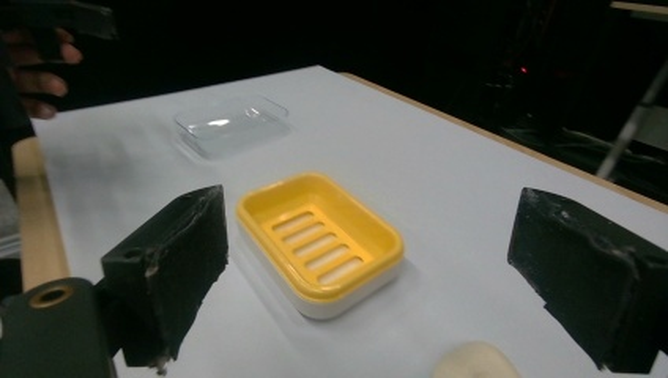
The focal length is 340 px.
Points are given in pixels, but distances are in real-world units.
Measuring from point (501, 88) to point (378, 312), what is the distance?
7.305ft

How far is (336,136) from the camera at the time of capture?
0.476m

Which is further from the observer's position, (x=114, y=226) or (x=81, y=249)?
(x=114, y=226)

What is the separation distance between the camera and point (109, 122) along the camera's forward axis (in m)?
0.478

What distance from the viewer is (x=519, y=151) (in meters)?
0.463

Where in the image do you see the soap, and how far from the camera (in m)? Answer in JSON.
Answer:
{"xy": [476, 361], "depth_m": 0.202}

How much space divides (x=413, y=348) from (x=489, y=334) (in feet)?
0.189

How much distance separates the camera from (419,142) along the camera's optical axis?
474mm

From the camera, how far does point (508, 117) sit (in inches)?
84.97

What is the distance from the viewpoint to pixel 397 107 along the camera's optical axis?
0.571 m

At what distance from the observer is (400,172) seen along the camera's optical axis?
409 millimetres

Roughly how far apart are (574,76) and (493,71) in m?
0.418

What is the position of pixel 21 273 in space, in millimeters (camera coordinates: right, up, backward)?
(-268, -73, -293)

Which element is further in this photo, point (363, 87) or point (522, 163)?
point (363, 87)

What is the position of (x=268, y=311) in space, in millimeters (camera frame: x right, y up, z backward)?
(-47, -89, -248)

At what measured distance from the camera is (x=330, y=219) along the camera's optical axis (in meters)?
0.316

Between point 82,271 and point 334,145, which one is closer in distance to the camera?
point 82,271

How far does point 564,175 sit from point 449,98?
80.57 inches

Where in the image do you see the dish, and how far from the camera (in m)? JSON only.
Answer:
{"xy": [319, 240], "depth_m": 0.295}
